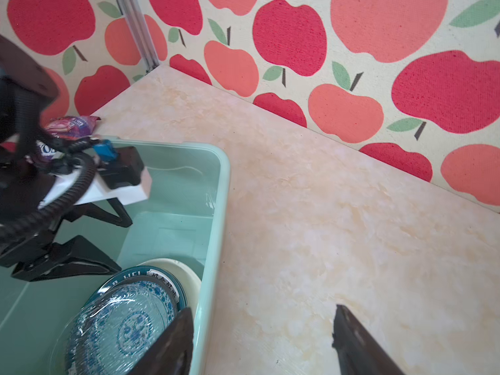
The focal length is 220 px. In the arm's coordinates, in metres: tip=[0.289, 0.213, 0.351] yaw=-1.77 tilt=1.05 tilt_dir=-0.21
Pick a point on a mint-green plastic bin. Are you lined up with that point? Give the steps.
Mint-green plastic bin: at (3, 322)
Going straight down, the gripper lands at: (257, 345)
Error right in the picture ~ -0.305 m
Error up in the picture ~ 0.014 m
Picture right, in the arm's axes = (cos(yaw), sin(yaw)) = (cos(-1.77), sin(-1.77)) = (-0.198, -0.980)
Picture up, in the arm's axes = (-sin(yaw), cos(yaw)) = (0.980, -0.198)
Move = error right * picture right + error up * picture up = -0.305 * (-0.198, -0.980) + 0.014 * (0.980, -0.198) = (0.074, 0.296) m
Goal = tip + move = (0.289, 0.213) + (0.074, 0.296) = (0.363, 0.509) m
Length of the move = sqrt(0.074**2 + 0.296**2) = 0.305 m
Lined up (within 0.02 m)? 0.305 >= 0.02, so no
